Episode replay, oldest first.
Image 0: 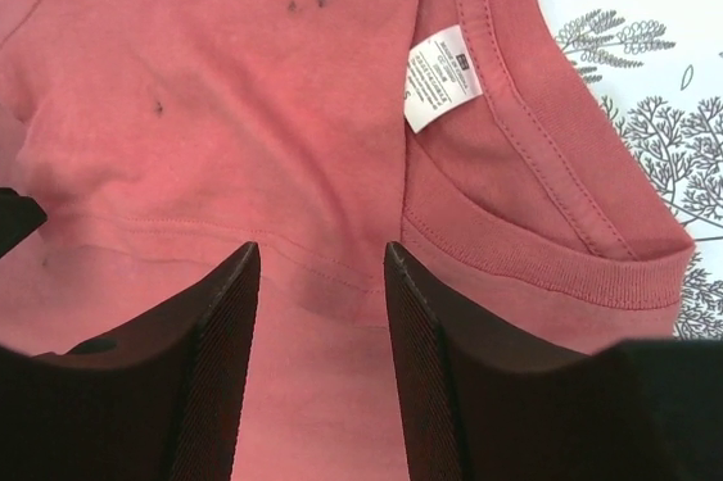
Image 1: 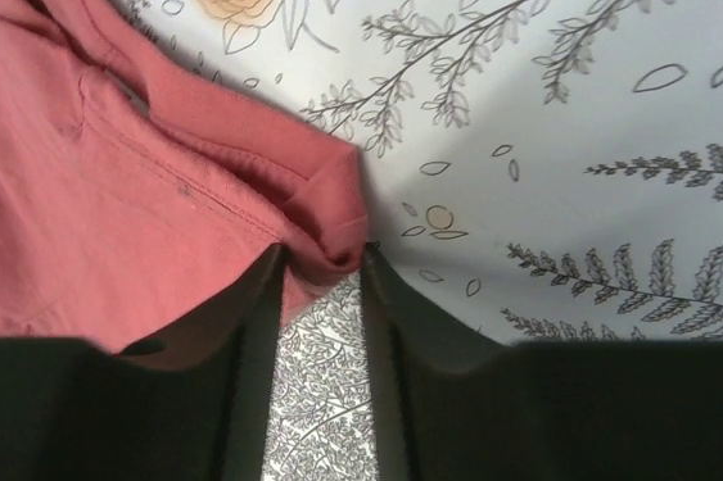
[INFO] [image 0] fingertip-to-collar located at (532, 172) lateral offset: 73 mm right.
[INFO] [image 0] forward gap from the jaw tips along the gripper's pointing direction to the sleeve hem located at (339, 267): 24 mm.
